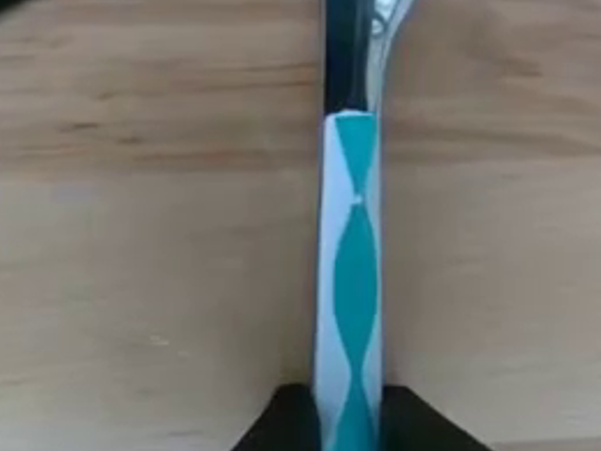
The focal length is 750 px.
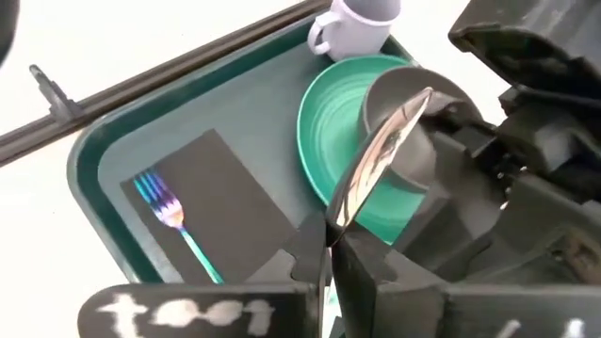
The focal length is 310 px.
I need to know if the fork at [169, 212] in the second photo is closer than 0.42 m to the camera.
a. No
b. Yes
b
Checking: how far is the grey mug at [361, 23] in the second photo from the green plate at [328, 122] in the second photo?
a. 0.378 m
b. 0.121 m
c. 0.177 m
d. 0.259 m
b
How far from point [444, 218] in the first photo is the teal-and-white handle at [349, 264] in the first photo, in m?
0.012 m
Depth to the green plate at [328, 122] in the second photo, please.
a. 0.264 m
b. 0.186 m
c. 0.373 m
c
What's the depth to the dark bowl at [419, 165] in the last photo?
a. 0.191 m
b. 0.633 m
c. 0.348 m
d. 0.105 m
c
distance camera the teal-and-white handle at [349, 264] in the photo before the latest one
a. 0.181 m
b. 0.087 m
b
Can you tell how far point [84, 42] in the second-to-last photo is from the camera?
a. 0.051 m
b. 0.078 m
b
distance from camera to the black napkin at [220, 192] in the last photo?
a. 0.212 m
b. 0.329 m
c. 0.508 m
b
